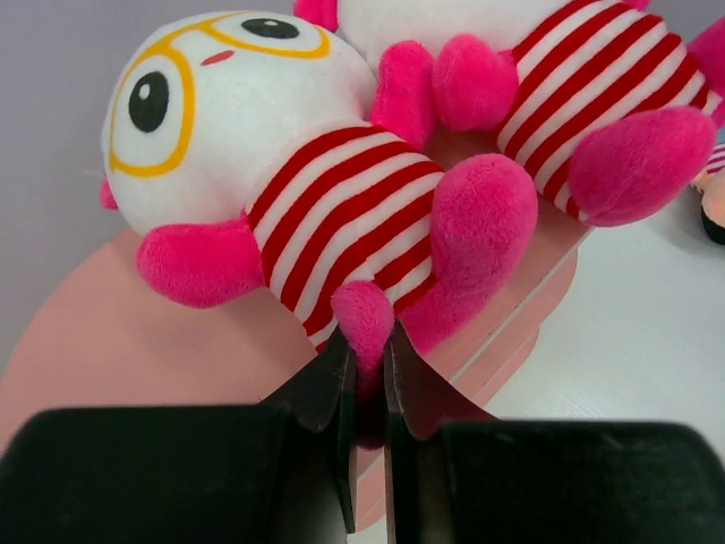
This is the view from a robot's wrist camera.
Relative to the camera, pixel column 653, row 169 sits at a depth of 14.2cm.
As for pixel column 20, row 362 and pixel column 77, row 224, the farther away is pixel column 77, row 224.
The real-world distance between pixel column 630, row 481 and pixel column 54, row 343 is approximately 24.8cm.
In the real scene, pixel column 20, row 362 and pixel column 318, row 137 are separated by 18.3cm, point to point.
The range from the camera to pixel column 198, row 179 is 15.1cm.
The distance from the camera to pixel column 318, row 137 is 14.9cm.
The distance from the camera to pixel column 54, row 343 is 21.1cm.
The camera sees pixel column 630, row 481 at a depth of 3.1cm.
